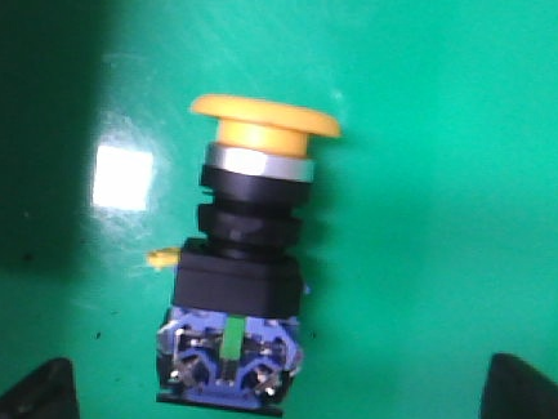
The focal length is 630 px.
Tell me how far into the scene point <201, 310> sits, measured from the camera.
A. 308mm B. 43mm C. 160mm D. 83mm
C

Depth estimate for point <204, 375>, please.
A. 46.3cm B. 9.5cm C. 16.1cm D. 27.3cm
C

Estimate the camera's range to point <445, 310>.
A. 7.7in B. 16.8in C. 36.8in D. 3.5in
A

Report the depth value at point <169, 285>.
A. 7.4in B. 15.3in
A

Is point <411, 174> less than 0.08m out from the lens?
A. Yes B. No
B

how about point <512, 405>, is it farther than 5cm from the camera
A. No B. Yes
B

